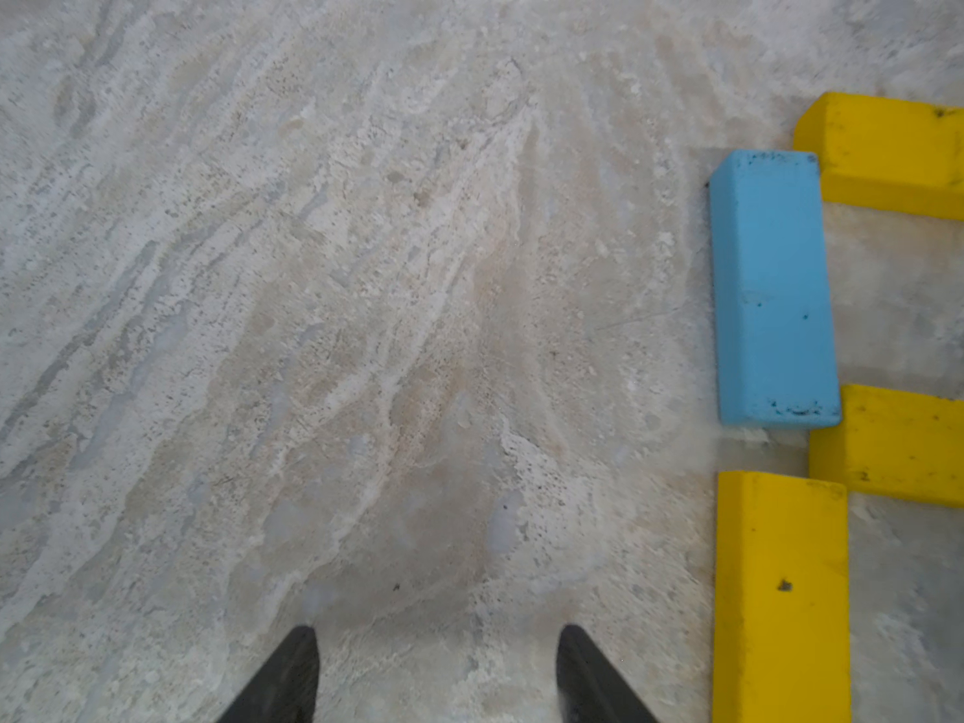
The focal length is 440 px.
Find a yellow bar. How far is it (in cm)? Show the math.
Pixel: (915, 446)
Edge pixels: (936, 502), (951, 400)
Size in the image = sqrt((951 - 936)**2 + (502 - 400)**2) = 103 px
True size ~ 2.9 cm
Depth = focal length * true size / size in the image = 440 * 2.9 / 103 = 12.4 cm
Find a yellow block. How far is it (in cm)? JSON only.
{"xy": [911, 157], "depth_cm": 14.4}
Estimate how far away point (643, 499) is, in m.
0.144
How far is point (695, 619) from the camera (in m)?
0.138
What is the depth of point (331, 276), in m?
0.161
